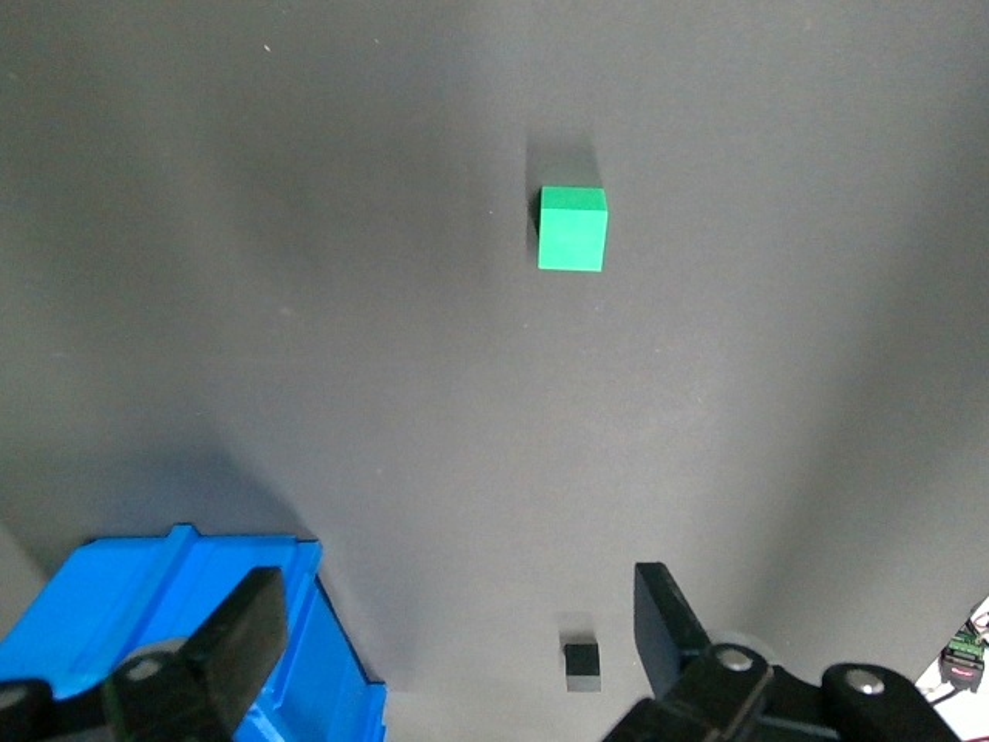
Between the blue bin at <121, 595> and the green cube at <572, 212>, the lens is nearest to the green cube.
For the green cube at <572, 212>, the width is three centimetres.
Along the camera's viewing axis, the block at <581, 657> is sixty-three centimetres out.
